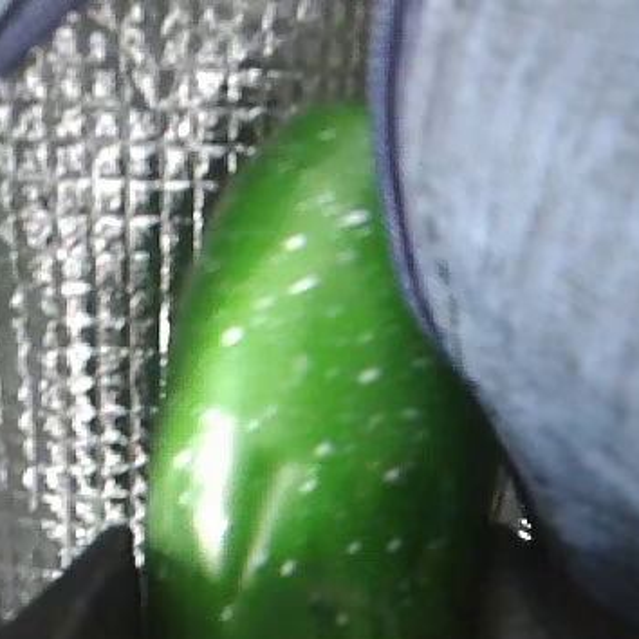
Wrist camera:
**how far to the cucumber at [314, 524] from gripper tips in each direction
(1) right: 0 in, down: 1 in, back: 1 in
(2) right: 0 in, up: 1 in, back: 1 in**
(2) right: 0 in, up: 1 in, back: 1 in

